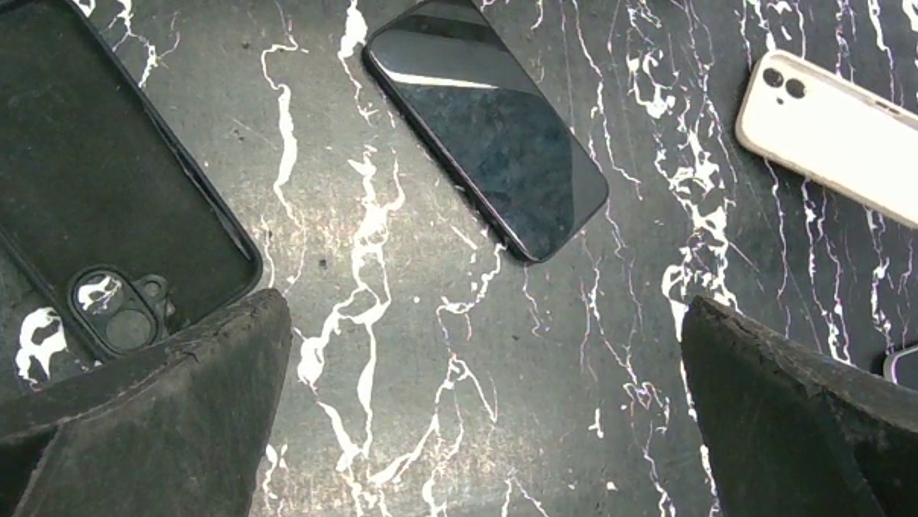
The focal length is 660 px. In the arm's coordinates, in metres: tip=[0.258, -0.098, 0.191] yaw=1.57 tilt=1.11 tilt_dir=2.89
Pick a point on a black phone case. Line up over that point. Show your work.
Black phone case: pixel (145, 298)
Where the gripper would land: (319, 326)
Error right in the image ≈ -0.073 m
Error up in the image ≈ 0.010 m
Image right, in the arm's axes = (cos(yaw), sin(yaw)) = (cos(1.57), sin(1.57)) = (0.001, 1.000)
Image up, in the arm's axes = (-sin(yaw), cos(yaw)) = (-1.000, 0.001)
Move = error right × image right + error up × image up = -0.073 × (0.001, 1.000) + 0.010 × (-1.000, 0.001) = (-0.010, -0.073) m
Target = tip + move = (0.258, -0.098) + (-0.010, -0.073) = (0.248, -0.171) m
Distance to move = √((-0.010)² + (-0.073)²) = 0.074 m
Lined up already (within 0.02 m)? 0.074 ≥ 0.02, so no
